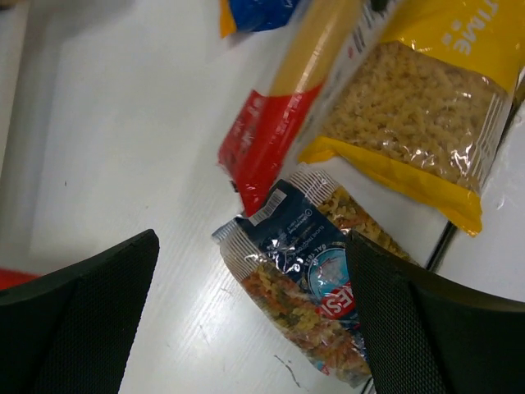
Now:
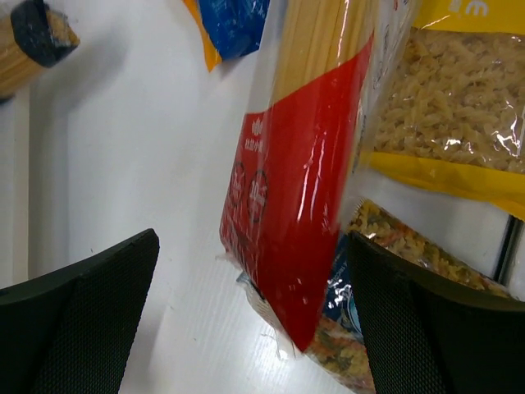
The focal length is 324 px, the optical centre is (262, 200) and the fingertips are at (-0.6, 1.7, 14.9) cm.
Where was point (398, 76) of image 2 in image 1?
[388, 86]
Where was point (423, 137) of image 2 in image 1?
[398, 143]
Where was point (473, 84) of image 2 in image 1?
[446, 108]
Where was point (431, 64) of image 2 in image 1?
[417, 83]
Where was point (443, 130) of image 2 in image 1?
[415, 141]
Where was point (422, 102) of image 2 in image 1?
[404, 113]
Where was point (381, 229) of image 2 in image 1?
[348, 212]
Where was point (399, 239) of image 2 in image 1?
[360, 223]
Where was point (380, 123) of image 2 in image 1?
[365, 123]
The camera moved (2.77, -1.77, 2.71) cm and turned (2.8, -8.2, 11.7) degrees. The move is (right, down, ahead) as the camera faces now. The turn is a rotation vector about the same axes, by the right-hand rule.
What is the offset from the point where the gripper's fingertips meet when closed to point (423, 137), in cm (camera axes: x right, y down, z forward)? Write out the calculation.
Same point in image 1: (398, 143)
Lens distortion: small
Corrected for the turn = (398, 143) rotated by (-2.8, 8.2, -11.7) degrees = (440, 123)
Shift in x = 440 - 423 = 17 px
Pixels from centre = 440 - 262 = 178 px
Depth = (focal length * move right - pixels from centre * move ahead) / shift = (324 * 2.77 - 178 * 2.71) / 17 = (897.48 - 482.38) / 17 = 415.1 / 17 = 24.4 cm
Right of the camera: about 12.3 cm
Down from the camera: about -4.8 cm
Offset = (right, down, depth) - fingertips = (12.3, -4.8, 24.4) - (-0.6, 1.7, 14.9) = (12.9, -6.5, 9.5) cm
Between the fingers? no
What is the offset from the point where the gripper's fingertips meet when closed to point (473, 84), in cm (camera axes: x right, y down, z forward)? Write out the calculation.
Same point in image 1: (446, 108)
Lens distortion: small
Corrected for the turn = (446, 108) rotated by (-2.8, 8.2, -11.7) degrees = (485, 74)
Shift in x = 485 - 473 = 12 px
Pixels from centre = 485 - 262 = 223 px
Depth = (focal length * move right - pixels from centre * move ahead) / shift = (324 * 2.77 - 223 * 2.71) / 12 = (897.48 - 604.33) / 12 = 293.15 / 12 = 24.4 cm
Right of the camera: about 16.2 cm
Down from the camera: about -8.9 cm
Offset = (right, down, depth) - fingertips = (16.2, -8.9, 24.4) - (-0.6, 1.7, 14.9) = (16.8, -10.6, 9.5) cm
Between the fingers? no
